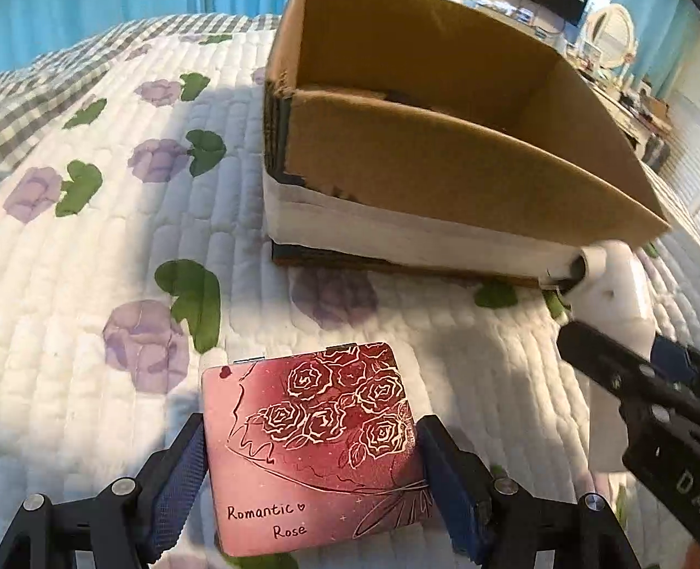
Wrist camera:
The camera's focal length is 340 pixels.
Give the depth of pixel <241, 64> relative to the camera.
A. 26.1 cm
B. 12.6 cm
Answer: A
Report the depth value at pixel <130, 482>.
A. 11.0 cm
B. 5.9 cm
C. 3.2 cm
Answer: B
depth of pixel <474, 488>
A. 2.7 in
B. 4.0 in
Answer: A
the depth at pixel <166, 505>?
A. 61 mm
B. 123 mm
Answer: A
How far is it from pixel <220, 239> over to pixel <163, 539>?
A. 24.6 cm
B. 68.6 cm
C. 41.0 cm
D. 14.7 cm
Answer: D
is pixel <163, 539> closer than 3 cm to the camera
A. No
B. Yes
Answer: A
